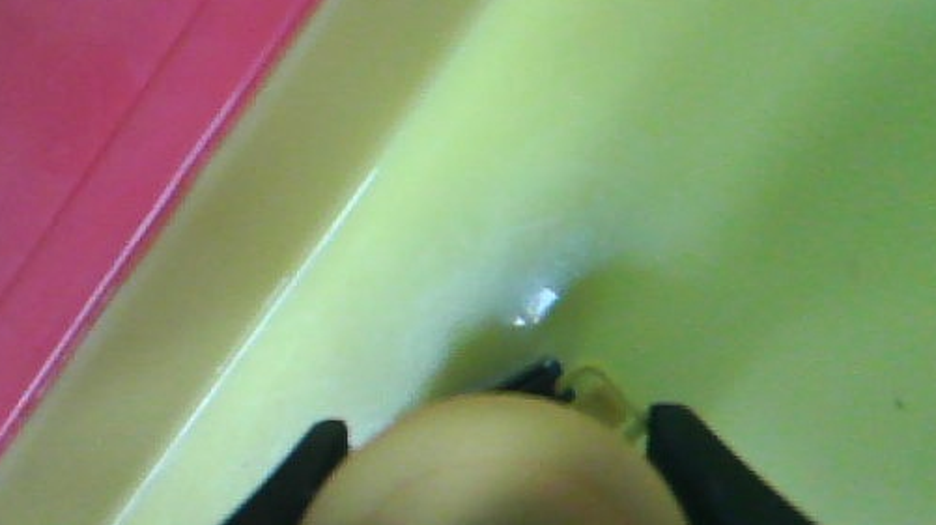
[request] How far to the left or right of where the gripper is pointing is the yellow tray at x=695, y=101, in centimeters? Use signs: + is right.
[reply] +3.0
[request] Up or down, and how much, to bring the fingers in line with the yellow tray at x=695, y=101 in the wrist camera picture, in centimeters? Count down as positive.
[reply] -4.0
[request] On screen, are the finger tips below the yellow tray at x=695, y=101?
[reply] yes
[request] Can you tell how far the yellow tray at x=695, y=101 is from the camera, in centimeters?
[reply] 14.4
